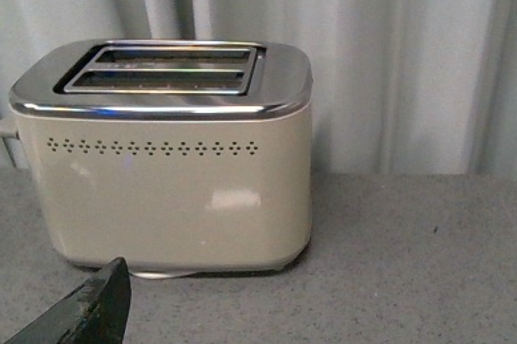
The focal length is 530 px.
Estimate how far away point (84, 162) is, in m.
0.428
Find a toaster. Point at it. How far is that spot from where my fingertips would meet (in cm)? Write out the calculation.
Where the fingertips would meet: pixel (334, 272), depth ≈ 10.0 cm
Toaster: pixel (166, 162), depth ≈ 42.4 cm
Ahead = object depth - fingertip depth = 42.4 - 10.0 = 32.4 cm
Right of the fingertips ≈ -10.9 cm
Down from the fingertips ≈ -1.5 cm
Total distance = √(ahead² + right² + down²) = √(32.4² + (-10.9)² + (-1.5)²) = 34.2 cm
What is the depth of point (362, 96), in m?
0.632
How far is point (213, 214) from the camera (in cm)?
45.0
